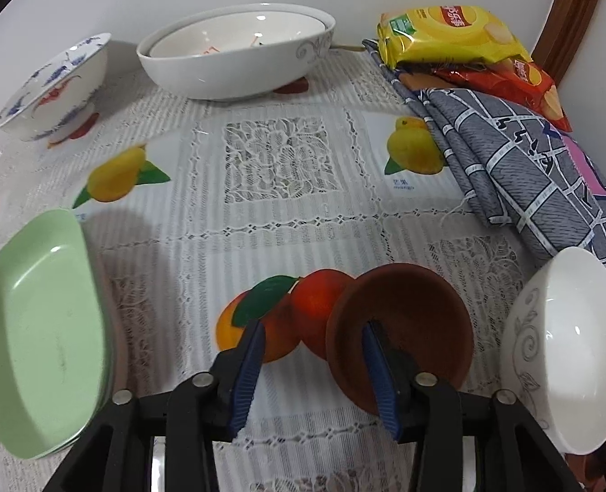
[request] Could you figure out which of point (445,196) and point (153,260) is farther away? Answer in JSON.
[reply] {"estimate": "point (445,196)"}
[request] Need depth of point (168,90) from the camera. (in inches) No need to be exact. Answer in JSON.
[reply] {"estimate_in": 8}
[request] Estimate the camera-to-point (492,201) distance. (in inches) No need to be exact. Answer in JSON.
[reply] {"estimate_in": 6}
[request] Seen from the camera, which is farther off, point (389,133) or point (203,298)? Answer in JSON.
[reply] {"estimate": "point (389,133)"}
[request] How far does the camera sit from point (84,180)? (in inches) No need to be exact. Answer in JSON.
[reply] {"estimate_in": 7}
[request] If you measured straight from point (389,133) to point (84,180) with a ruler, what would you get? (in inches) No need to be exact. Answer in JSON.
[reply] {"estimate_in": 10}
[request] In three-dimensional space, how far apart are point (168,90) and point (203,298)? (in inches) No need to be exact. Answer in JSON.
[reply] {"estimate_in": 8}
